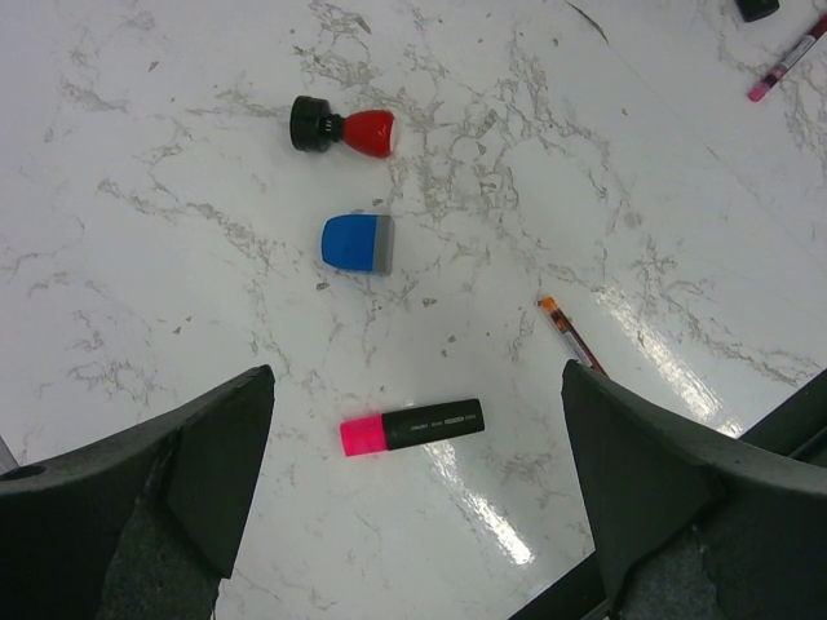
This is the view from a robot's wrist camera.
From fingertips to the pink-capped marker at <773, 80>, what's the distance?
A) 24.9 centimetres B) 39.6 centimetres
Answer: B
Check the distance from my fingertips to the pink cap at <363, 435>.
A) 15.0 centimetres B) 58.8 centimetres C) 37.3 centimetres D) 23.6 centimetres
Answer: D
